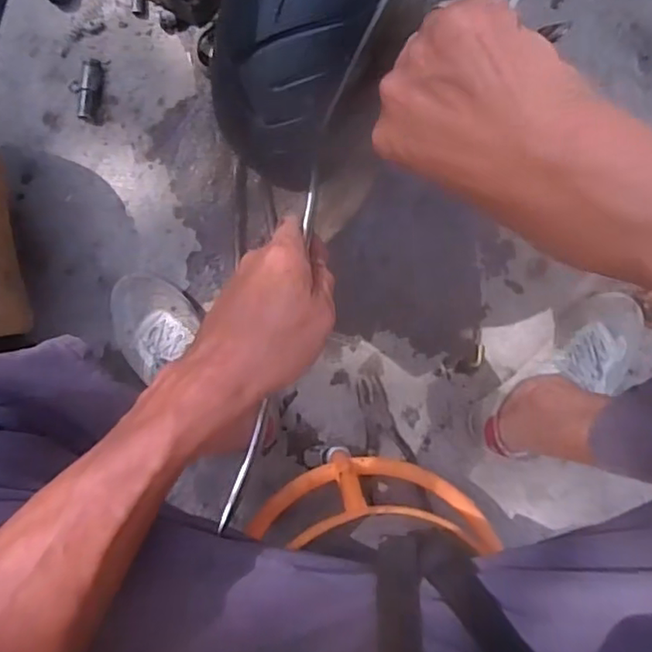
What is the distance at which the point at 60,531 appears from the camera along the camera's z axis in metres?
0.319

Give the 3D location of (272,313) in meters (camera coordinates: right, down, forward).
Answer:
(-0.033, -0.010, 0.364)

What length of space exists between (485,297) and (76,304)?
527 millimetres

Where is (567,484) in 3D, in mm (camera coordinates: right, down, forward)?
(311, 199, 793)

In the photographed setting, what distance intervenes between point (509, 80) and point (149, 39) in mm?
654

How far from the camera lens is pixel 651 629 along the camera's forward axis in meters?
0.411

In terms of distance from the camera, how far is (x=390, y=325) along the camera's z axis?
2.533 ft

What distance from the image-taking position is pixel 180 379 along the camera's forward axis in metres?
0.352

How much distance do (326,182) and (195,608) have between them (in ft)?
1.662

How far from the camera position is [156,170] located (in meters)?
0.748

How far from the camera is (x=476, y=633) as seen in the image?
455 mm

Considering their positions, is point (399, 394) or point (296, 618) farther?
point (399, 394)

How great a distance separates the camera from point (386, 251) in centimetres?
75.8

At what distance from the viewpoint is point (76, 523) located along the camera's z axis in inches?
12.68

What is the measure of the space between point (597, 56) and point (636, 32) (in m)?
0.061

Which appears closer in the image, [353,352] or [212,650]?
[212,650]

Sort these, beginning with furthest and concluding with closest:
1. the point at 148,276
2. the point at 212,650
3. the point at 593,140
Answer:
the point at 148,276 → the point at 212,650 → the point at 593,140

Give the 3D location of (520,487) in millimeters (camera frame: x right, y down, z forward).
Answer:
(250, 202, 789)

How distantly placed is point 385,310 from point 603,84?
0.443 metres

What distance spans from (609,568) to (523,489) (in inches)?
14.23

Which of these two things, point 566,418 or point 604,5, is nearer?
point 566,418

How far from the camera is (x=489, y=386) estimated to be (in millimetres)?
777

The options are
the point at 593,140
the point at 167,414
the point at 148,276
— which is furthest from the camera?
the point at 148,276
